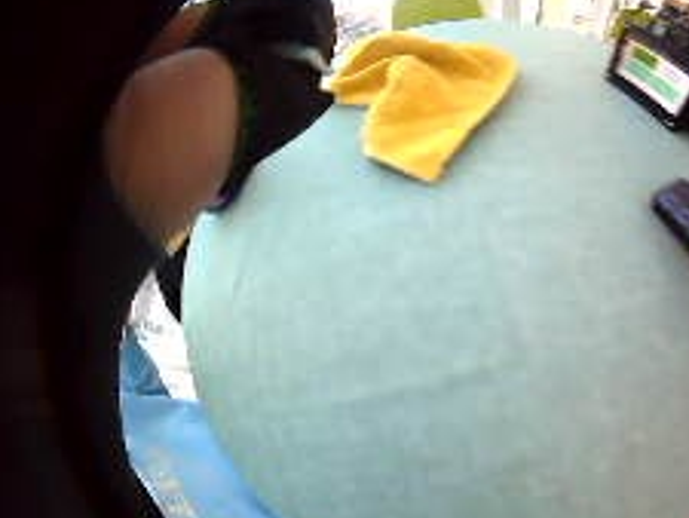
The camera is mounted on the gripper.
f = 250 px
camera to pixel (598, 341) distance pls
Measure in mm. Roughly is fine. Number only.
84
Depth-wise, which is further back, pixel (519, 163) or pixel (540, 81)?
pixel (540, 81)
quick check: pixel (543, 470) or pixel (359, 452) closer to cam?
pixel (543, 470)
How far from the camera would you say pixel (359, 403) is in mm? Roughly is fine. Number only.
150
